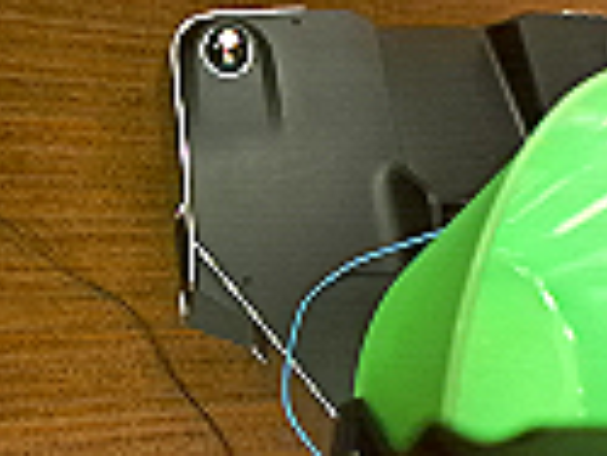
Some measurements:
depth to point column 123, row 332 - 59.9cm
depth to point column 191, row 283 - 40.5cm
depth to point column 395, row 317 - 14.5cm
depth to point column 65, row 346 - 65.5cm
